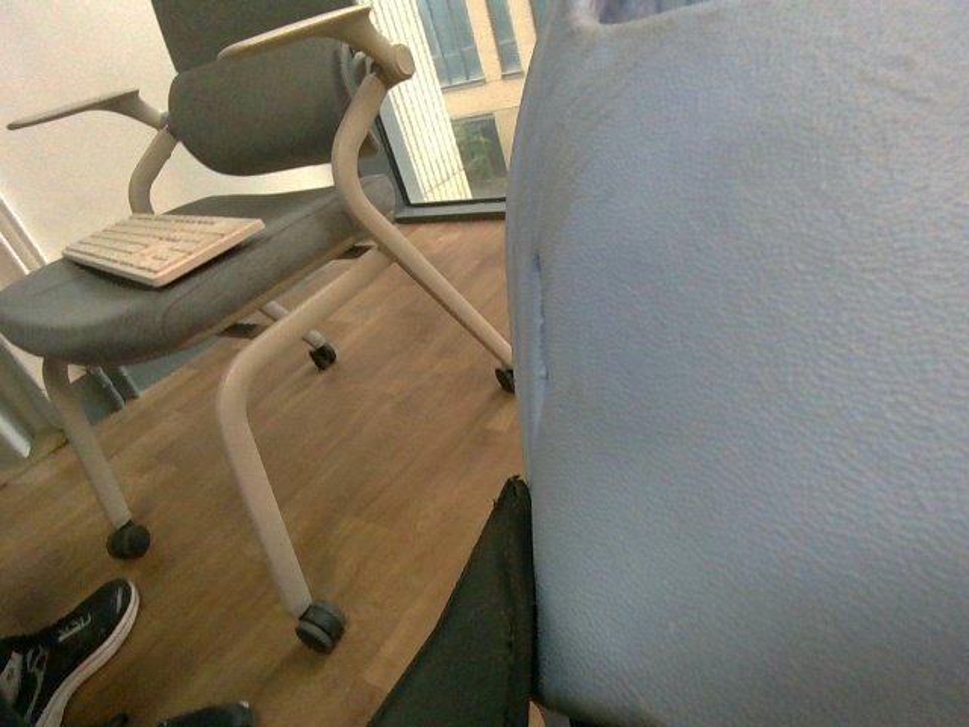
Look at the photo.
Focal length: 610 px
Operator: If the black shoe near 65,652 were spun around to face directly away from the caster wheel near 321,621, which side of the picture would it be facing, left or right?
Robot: Left.
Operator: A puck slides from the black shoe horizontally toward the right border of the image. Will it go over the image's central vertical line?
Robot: Yes.
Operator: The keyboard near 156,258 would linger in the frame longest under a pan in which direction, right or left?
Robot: Left.
